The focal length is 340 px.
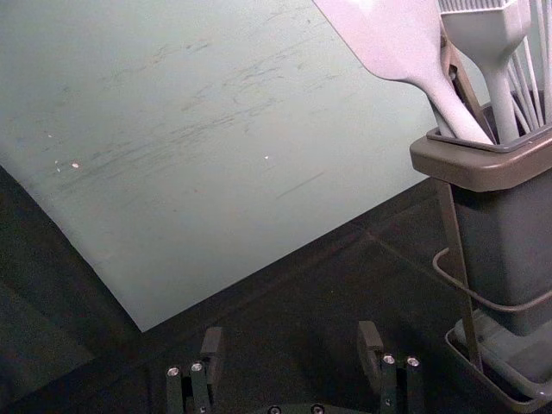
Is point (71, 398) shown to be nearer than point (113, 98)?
Yes

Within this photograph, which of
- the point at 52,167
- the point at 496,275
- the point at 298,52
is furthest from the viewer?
the point at 298,52

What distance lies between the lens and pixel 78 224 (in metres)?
0.624

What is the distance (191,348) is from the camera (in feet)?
1.198

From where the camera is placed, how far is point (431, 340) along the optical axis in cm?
31.2

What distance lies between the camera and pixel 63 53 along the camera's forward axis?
54.6cm

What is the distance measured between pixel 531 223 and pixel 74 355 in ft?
2.218

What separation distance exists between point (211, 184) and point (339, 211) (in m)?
0.309

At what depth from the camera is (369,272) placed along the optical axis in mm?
391

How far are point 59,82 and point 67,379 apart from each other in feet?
1.479

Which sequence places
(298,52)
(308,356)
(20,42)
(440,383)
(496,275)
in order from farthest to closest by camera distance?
(298,52), (20,42), (308,356), (440,383), (496,275)

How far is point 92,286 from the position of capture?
613 mm

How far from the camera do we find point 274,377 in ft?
1.028

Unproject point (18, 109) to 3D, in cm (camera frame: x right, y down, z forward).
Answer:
(-42.1, -15.0, 54.8)

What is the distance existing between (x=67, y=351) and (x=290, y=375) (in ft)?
1.512

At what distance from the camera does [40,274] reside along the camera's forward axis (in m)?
0.554

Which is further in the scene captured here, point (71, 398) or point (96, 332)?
point (96, 332)

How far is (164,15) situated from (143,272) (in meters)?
0.485

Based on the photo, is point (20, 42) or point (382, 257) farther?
point (20, 42)

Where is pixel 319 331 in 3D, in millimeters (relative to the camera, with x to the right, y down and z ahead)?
(43, 132, 345)

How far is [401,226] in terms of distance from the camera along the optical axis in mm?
436

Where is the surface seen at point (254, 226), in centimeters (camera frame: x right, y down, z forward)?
(-4.9, 5.4, 74.5)

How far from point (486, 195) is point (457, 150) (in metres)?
0.036
